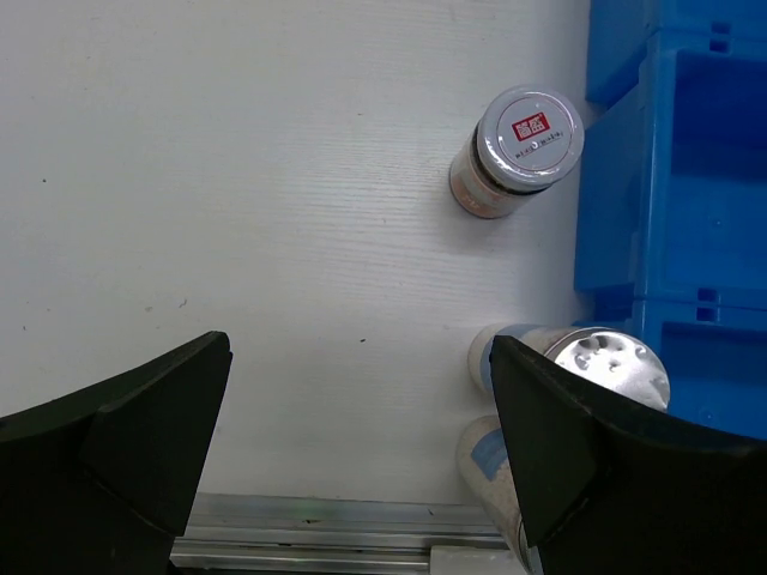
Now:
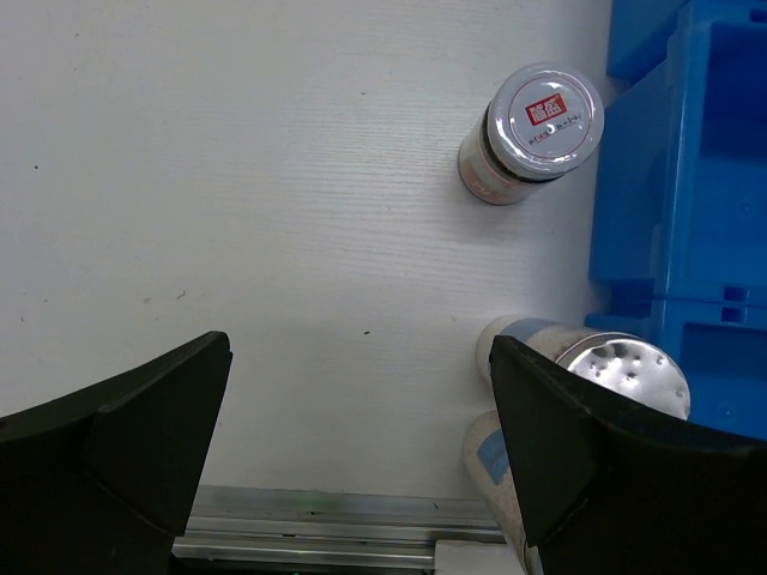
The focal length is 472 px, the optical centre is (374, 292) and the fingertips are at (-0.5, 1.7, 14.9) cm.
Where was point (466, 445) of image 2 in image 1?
[460, 449]
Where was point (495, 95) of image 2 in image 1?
[484, 114]
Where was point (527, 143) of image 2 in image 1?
[514, 156]
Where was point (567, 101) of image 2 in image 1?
[550, 119]
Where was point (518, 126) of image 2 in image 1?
[505, 142]
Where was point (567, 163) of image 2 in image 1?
[551, 175]
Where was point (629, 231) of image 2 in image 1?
[610, 241]
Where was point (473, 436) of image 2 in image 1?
[467, 440]
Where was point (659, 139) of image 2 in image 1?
[635, 156]
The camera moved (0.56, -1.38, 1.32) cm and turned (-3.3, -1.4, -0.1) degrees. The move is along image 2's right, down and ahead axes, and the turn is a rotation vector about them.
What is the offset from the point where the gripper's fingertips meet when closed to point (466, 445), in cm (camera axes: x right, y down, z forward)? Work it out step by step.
Match in image 1: (460, 449)
Lens distortion: small
Without the rotation = (460, 449) rotated by (3.3, 1.4, 0.1) degrees = (470, 420)
Disparity in y = 420 - 445 = -25 px
Pixels from centre = 420 - 292 = 128 px
Depth = (focal length · move down - pixels from centre · move ahead) / disparity = (472 · (-1.38) - 128 · 1.32) / (-25) = (-651.36 - 168.96) / (-25) = -820.32 / (-25) = 32.8 cm
Right of the camera = (x - centre x) · depth / focal length = (466 - 374) · 32.8 / 472 = 6.4 cm
Down from the camera = (y - centre y) · depth / focal length = (445 - 292) · 32.8 / 472 = 10.6 cm
Offset = (right, down, depth) - fingertips = (6.4, 10.6, 32.8) - (-0.5, 1.7, 14.9) = (6.9, 8.9, 17.9) cm
Would the fingertips close on that exact spot? no
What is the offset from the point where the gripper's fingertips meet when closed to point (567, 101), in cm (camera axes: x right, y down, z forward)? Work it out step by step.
Match in image 1: (550, 119)
Lens distortion: small
Without the rotation = (550, 119) rotated by (3.3, 1.4, 0.1) degrees = (568, 86)
Disparity in y = 86 - 101 = -15 px
Pixels from centre = 86 - 292 = -206 px
Depth = (focal length · move down - pixels from centre · move ahead) / disparity = (472 · (-1.38) - (-206) · 1.32) / (-15) = (-651.36 - (-271.92)) / (-15) = -379.44 / (-15) = 25.3 cm
Right of the camera ≈ 10.5 cm
Down from the camera ≈ -10.4 cm
Offset = (right, down, depth) - fingertips = (10.5, -10.4, 25.3) - (-0.5, 1.7, 14.9) = (11.0, -12.1, 10.4) cm
Would the fingertips close on that exact spot? no
